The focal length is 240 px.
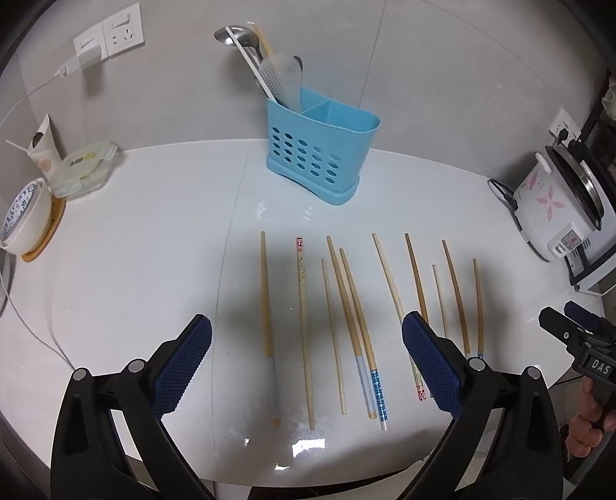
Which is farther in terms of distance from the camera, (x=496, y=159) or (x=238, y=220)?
(x=496, y=159)

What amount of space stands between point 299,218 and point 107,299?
310mm

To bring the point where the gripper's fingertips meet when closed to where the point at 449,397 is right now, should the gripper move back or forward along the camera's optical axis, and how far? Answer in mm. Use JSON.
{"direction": "back", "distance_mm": 72}

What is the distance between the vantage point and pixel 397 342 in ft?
0.862

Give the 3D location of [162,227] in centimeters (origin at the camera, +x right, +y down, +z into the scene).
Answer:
(-21.6, -3.8, 31.1)

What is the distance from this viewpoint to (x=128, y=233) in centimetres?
29.9

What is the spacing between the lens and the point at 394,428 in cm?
20.7

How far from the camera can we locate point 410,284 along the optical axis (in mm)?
305

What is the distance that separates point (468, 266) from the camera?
0.332 m

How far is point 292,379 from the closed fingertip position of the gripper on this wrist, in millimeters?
146

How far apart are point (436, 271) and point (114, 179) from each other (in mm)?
620

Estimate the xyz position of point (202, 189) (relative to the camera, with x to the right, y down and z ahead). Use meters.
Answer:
(-0.168, -0.103, 0.353)

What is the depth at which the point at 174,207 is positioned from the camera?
0.331 metres

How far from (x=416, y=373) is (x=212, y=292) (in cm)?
27.2

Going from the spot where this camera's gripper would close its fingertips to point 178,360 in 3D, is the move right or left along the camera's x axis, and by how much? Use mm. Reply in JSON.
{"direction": "left", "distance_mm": 46}

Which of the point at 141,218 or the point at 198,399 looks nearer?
the point at 198,399

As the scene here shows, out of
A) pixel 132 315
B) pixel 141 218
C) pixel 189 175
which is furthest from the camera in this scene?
pixel 189 175

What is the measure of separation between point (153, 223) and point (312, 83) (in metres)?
0.347

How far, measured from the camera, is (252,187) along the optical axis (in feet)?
1.194

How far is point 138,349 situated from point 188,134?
404 millimetres

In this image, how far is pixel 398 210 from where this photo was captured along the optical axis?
0.372m

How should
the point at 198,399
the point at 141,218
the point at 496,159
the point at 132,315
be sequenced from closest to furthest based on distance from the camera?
1. the point at 198,399
2. the point at 132,315
3. the point at 141,218
4. the point at 496,159

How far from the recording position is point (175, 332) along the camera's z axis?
9.48 inches

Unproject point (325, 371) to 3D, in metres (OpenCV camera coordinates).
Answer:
(0.022, 0.132, 0.240)

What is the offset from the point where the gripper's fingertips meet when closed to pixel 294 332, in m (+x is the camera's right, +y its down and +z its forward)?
(-0.012, 0.056, 0.129)

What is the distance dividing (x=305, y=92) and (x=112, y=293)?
16.37 inches

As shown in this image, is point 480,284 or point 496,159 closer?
point 480,284
